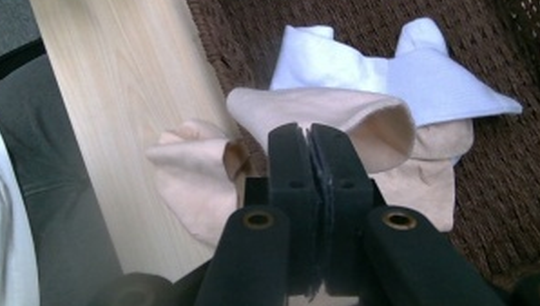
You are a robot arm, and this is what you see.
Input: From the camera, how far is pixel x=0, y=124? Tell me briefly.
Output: The camera's distance to pixel x=0, y=124 comes out to 18.8 inches.
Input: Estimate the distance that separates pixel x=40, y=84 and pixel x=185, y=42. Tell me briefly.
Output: Straight-line distance, pixel x=40, y=84 to pixel x=185, y=42: 8.9 inches.
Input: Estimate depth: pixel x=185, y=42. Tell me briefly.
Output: Measured from the camera, pixel x=185, y=42 is 15.4 inches away.
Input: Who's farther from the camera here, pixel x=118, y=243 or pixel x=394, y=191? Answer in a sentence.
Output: Out of pixel x=118, y=243 and pixel x=394, y=191, the one further from the camera is pixel x=118, y=243.
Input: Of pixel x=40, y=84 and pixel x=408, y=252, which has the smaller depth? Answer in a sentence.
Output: Measured from the camera, the closer of pixel x=40, y=84 and pixel x=408, y=252 is pixel x=408, y=252.
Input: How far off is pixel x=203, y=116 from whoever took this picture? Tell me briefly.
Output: In camera coordinates, pixel x=203, y=116 has a depth of 15.0 inches.
